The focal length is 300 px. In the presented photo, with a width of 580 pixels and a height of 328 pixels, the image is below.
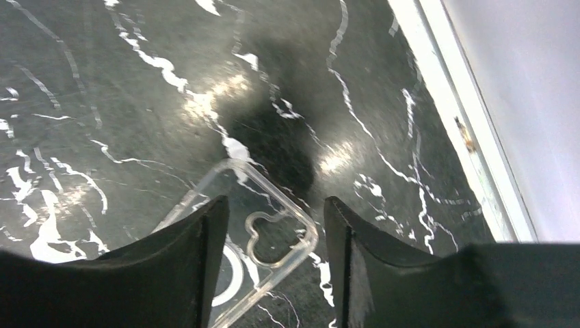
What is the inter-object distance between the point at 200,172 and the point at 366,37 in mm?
117

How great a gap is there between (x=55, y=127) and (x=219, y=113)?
0.288 feet

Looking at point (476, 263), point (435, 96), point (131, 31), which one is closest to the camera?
point (476, 263)

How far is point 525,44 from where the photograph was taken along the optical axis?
156mm

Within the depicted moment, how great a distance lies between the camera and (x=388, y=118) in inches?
6.63

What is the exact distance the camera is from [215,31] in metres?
0.149

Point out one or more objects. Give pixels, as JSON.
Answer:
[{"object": "clear case", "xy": [287, 236]}]

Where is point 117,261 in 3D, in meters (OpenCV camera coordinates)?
(-0.040, 0.022, 0.068)

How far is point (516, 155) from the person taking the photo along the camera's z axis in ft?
0.582

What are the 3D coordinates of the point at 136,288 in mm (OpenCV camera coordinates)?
(-28, 22, 54)

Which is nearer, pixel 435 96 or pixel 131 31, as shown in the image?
pixel 131 31

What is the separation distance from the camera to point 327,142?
0.170m

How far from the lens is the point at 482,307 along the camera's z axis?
0.031 meters

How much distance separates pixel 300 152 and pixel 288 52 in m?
0.054

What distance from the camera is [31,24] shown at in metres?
0.142

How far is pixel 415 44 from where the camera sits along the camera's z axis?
15.8 centimetres

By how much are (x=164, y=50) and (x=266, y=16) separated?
55 mm

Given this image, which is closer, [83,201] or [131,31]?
[131,31]
